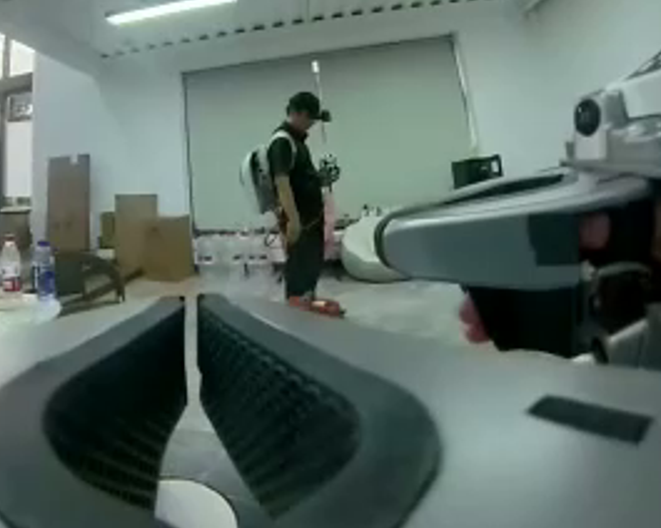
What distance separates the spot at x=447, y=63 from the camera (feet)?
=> 14.0 ft
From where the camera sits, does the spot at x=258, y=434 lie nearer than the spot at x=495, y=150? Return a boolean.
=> True
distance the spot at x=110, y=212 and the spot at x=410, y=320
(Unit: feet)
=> 11.8 ft
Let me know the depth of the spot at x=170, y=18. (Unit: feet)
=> 10.0 ft
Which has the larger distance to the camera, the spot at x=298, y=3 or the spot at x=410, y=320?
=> The spot at x=298, y=3
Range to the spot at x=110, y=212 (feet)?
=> 13.6 ft
